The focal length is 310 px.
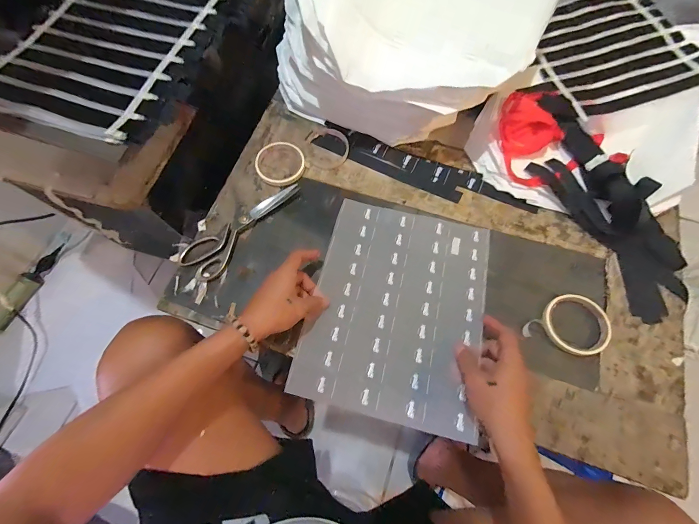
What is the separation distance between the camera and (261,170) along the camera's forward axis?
1.877 ft

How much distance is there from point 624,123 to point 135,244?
3.845 ft

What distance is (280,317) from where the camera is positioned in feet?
1.275

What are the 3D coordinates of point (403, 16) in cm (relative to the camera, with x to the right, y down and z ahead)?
(7.9, -35.9, 45.6)

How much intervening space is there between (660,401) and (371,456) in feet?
1.854

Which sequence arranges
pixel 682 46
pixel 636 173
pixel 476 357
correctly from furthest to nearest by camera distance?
pixel 682 46
pixel 636 173
pixel 476 357

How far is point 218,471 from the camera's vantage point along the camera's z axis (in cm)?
40.0

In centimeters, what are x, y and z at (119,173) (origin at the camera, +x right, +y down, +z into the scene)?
(-38.5, -14.8, 52.2)

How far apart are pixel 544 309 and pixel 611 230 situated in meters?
0.178

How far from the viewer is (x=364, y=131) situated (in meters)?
0.596

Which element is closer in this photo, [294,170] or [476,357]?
[476,357]

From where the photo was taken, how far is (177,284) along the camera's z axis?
495 millimetres

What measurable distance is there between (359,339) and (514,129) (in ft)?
1.417

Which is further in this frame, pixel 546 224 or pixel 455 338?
pixel 546 224

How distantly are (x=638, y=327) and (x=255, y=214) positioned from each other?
61.4 centimetres

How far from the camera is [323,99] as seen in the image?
59.0cm

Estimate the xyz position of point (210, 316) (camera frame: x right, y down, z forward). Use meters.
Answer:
(-0.213, 0.084, 0.476)

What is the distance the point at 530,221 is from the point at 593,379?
0.843 feet

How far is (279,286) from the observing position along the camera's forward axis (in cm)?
40.2

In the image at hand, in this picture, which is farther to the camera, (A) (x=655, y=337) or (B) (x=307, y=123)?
(B) (x=307, y=123)

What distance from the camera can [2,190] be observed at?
761mm

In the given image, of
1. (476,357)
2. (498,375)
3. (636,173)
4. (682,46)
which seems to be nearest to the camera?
(498,375)

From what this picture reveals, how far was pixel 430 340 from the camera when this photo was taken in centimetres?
45.5
